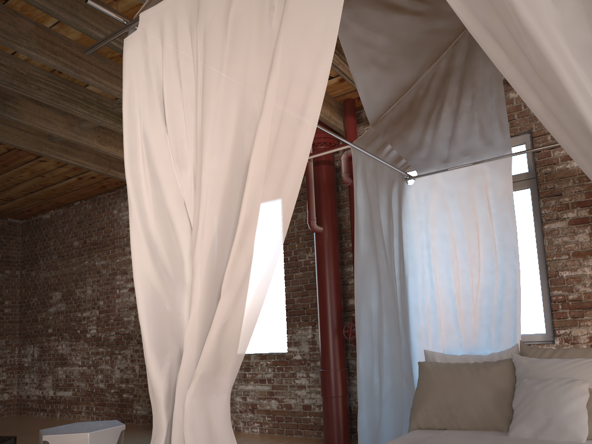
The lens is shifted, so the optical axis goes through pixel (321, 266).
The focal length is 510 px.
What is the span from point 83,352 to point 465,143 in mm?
6716

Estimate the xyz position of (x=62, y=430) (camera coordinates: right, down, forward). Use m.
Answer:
(-1.84, 1.17, 3.63)

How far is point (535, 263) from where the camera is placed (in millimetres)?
4304

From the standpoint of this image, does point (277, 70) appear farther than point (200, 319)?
No

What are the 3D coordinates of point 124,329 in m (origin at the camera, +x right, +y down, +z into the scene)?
(-2.79, 0.89, 7.21)

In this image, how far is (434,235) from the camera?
11.1 feet

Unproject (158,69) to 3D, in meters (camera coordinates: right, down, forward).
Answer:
(-0.50, -0.60, 1.56)

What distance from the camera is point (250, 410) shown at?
579 cm

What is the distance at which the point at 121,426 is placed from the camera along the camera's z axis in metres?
3.71

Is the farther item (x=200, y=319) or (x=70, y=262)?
(x=70, y=262)

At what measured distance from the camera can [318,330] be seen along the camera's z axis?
16.5 feet

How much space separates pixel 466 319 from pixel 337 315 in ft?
6.31

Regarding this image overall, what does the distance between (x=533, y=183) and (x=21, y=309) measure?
8439 mm

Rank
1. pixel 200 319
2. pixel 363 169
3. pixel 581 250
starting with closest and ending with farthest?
pixel 200 319, pixel 363 169, pixel 581 250

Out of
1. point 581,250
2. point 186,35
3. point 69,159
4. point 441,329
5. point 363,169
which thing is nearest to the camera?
point 186,35

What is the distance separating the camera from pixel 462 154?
3.22 meters

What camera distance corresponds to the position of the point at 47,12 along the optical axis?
3.34 meters

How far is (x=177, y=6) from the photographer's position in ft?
4.95

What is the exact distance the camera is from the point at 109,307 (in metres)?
7.43

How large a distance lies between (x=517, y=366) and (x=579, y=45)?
7.31 ft

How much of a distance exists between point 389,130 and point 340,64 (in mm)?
1401

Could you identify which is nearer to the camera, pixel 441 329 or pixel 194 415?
pixel 194 415

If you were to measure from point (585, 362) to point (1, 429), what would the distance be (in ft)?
24.6
